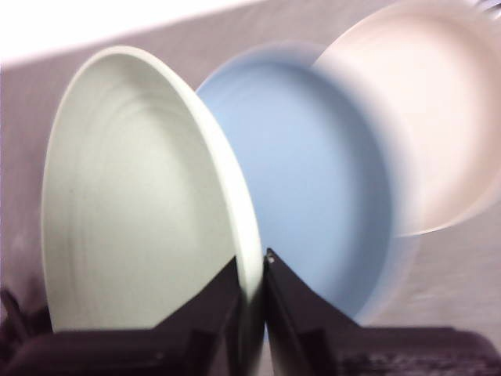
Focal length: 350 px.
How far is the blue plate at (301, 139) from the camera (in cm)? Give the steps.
Physical size ≈ 17.7 cm
Opposite edges: (261, 52), (367, 300)
Size in pixels = √((367 − 261)² + (300 − 52)²) = 270 px
Depth = focal length × physical size ÷ size in pixels = 350 × 17.7 ÷ 270 = 22.9 cm
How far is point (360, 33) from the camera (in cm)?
34.1
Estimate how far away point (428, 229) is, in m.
0.320
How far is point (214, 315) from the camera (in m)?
0.084
